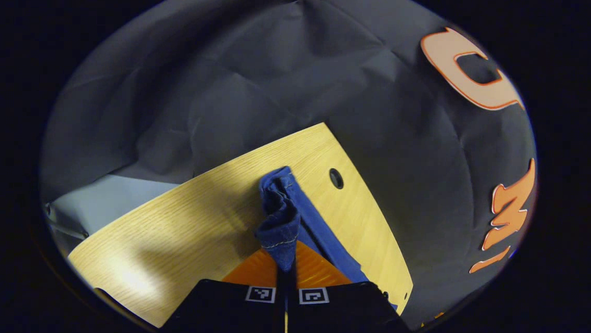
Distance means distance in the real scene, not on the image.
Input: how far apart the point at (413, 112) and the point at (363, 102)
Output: 13.0 centimetres
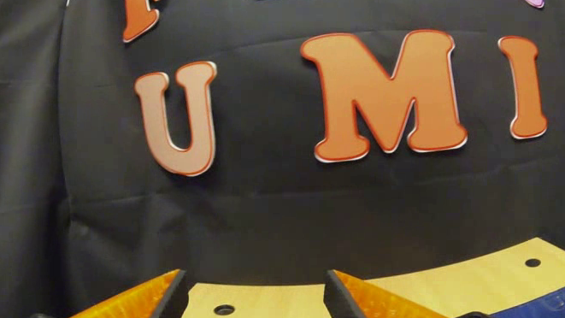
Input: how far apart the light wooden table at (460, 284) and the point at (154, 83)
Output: 114.2 centimetres
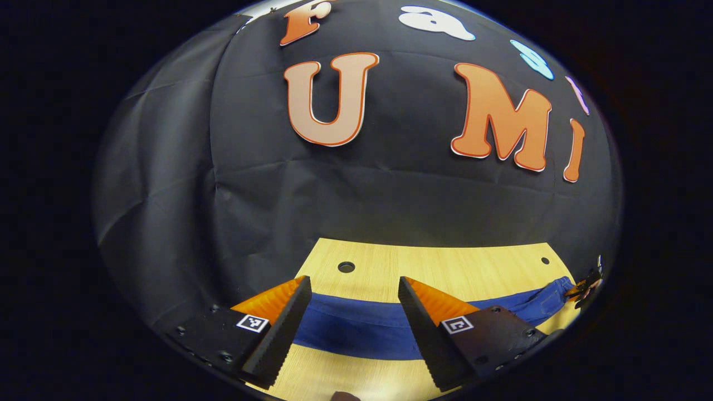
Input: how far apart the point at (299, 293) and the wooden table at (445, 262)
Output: 55.6 centimetres
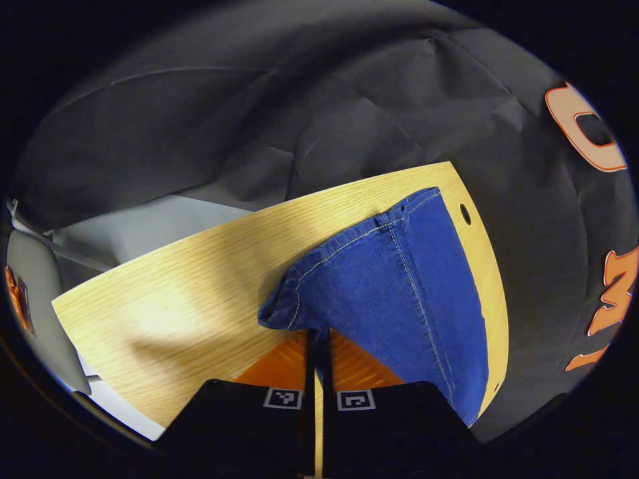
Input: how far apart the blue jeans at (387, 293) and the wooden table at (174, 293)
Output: 19.1 centimetres
